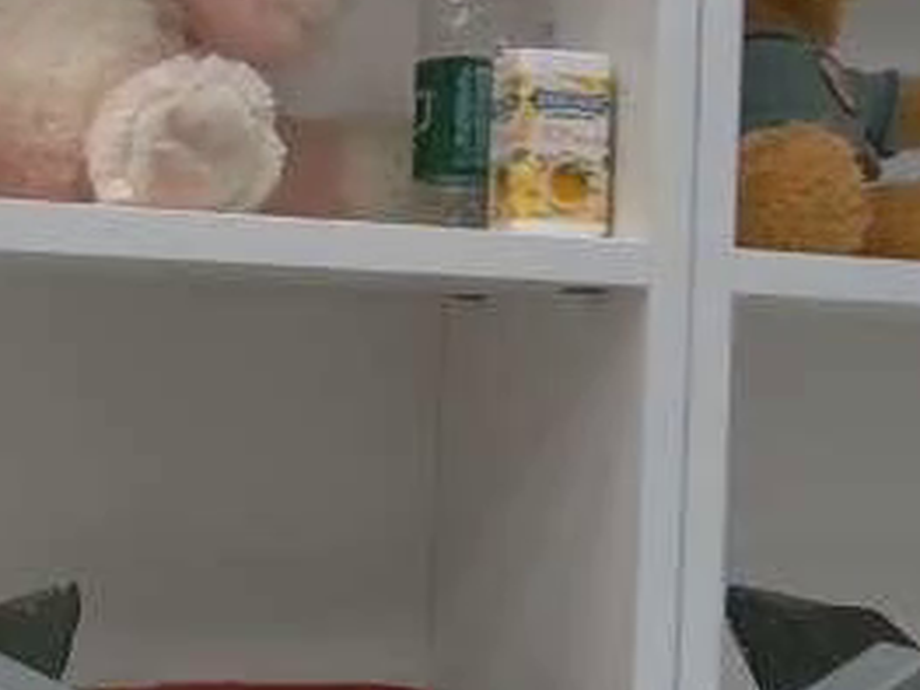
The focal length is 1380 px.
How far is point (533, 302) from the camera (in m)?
0.65
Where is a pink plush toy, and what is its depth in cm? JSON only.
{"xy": [64, 40], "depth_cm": 57.5}
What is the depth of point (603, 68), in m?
0.57
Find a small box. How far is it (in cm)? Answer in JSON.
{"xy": [554, 92], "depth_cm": 56.6}
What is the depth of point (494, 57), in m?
0.62
